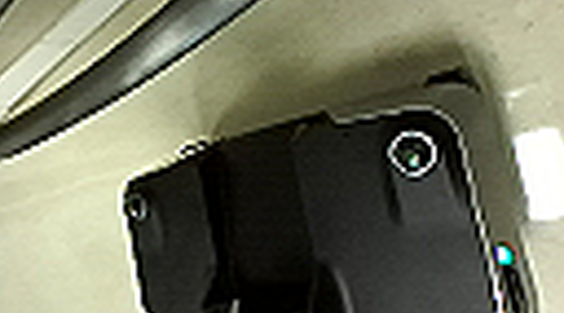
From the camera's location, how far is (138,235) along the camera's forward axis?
792 millimetres

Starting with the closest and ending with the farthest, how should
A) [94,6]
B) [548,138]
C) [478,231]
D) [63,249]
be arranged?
[478,231]
[548,138]
[94,6]
[63,249]

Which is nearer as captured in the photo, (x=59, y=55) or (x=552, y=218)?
(x=552, y=218)

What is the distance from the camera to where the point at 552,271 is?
679 mm

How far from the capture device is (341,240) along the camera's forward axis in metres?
0.540

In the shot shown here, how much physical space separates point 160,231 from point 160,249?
0.112 feet

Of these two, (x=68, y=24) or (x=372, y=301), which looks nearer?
(x=372, y=301)

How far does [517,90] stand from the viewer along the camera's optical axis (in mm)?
647

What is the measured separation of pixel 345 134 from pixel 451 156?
0.136 metres

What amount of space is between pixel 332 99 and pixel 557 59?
0.402m

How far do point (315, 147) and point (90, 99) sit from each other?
0.347 meters

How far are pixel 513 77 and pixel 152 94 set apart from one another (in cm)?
87.6

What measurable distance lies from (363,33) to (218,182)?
1.318ft

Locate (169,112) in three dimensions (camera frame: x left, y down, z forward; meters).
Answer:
(0.300, -0.120, 1.086)

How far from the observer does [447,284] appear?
470mm

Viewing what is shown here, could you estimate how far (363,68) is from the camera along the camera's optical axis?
783 mm

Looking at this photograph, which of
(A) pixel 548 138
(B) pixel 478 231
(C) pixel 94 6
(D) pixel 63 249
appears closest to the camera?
(B) pixel 478 231

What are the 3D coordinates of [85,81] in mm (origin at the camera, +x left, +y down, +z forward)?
(118, -45, 245)

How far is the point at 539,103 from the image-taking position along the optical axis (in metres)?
0.632

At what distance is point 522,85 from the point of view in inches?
25.29

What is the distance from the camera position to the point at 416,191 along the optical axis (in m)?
0.476

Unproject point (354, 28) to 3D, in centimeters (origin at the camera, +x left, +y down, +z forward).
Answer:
(-14.5, -25.4, 77.4)

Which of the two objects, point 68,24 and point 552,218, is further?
point 68,24
